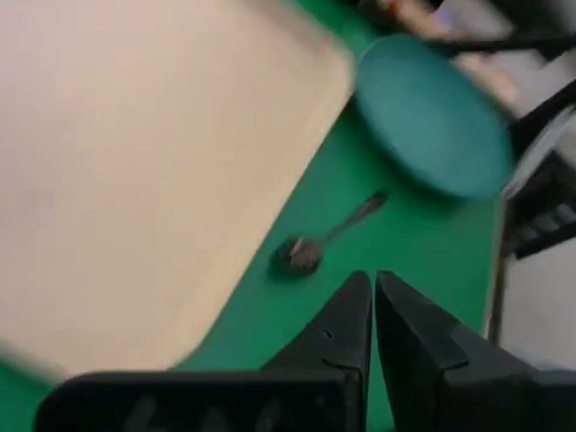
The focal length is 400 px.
Query: whats the distance gripper tips -> the spoon at pixel [327, 237]
[mm] Format: JSON
Result: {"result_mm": 314}
